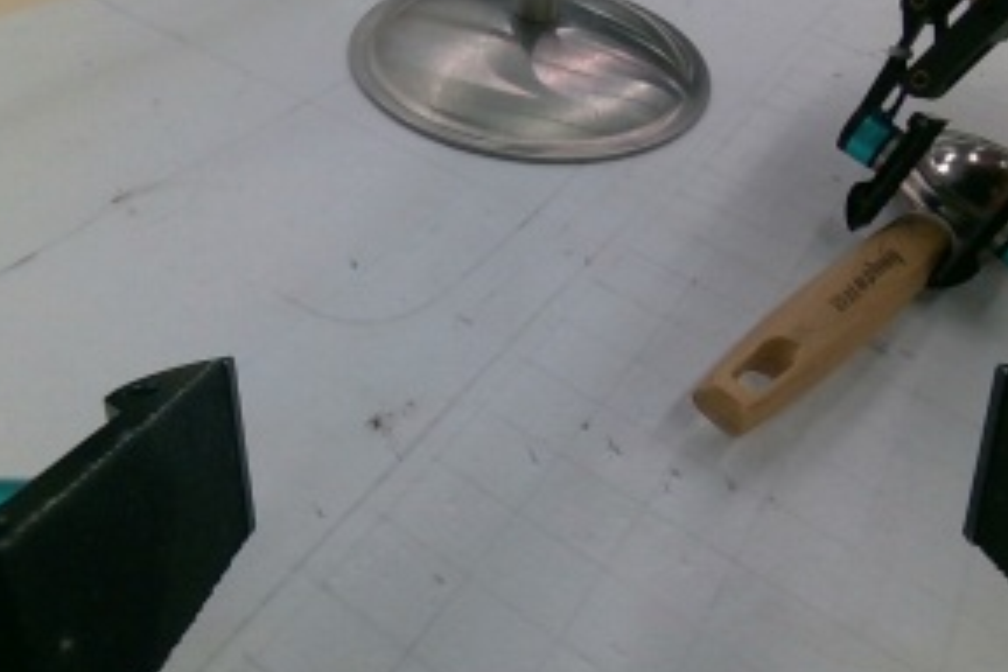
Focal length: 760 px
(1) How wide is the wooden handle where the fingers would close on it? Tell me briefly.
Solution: Roughly 0.021 m.
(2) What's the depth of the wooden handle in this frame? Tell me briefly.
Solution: 0.213 m.
